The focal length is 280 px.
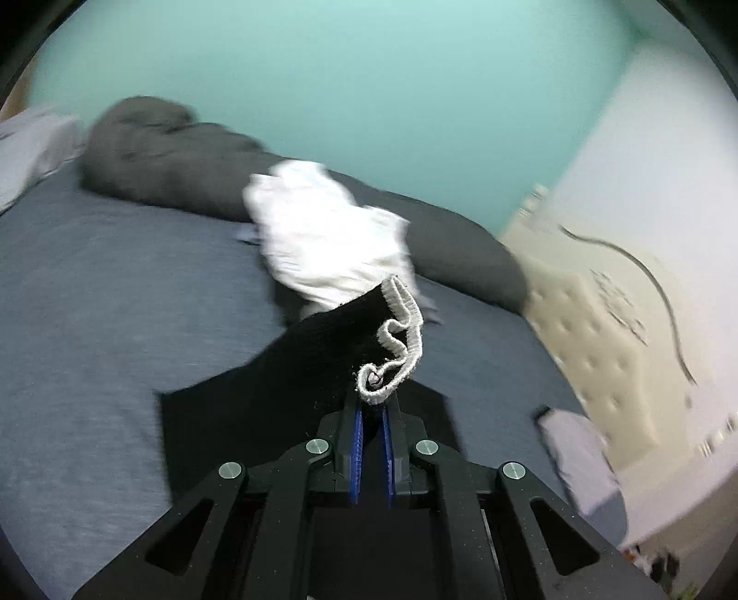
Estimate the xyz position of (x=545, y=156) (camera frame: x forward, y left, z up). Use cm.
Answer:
(107.6, -89.0, 80.4)

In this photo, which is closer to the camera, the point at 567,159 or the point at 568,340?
the point at 568,340

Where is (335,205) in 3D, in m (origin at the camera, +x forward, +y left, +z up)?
(0.704, 0.091, 0.285)

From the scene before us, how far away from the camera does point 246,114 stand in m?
0.771

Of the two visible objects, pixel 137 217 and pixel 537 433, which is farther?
pixel 537 433

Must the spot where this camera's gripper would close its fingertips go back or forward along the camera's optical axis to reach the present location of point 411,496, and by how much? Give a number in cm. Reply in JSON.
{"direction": "back", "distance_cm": 6.9}

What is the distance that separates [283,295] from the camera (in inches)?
21.91

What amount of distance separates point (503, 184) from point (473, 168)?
20.4 cm

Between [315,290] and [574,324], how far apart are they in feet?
3.374

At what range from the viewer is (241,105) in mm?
739

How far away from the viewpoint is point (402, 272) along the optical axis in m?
0.767

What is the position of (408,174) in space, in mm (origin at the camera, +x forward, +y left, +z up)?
(1091, -162, 590)

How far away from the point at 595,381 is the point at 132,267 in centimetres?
144.3

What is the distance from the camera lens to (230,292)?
53.2 centimetres

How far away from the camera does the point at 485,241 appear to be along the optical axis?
109.8 centimetres

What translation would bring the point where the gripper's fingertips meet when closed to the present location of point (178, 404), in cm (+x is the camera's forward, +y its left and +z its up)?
(19.6, 27.4, -9.3)

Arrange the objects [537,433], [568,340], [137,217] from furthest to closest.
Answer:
1. [568,340]
2. [537,433]
3. [137,217]

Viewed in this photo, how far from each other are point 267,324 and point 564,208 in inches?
57.45

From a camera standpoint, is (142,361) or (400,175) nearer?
(142,361)

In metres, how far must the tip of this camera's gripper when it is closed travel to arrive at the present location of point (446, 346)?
0.699

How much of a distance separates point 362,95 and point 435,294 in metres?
0.797

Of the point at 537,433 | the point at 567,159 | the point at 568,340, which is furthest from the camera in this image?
the point at 567,159

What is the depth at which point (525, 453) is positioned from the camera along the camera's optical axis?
604mm

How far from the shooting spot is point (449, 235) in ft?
3.270

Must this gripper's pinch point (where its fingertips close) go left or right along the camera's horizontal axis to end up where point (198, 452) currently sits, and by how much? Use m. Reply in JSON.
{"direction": "left", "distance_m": 0.223}

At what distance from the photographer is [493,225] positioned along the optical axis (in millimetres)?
1349

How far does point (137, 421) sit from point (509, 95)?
5.096 feet
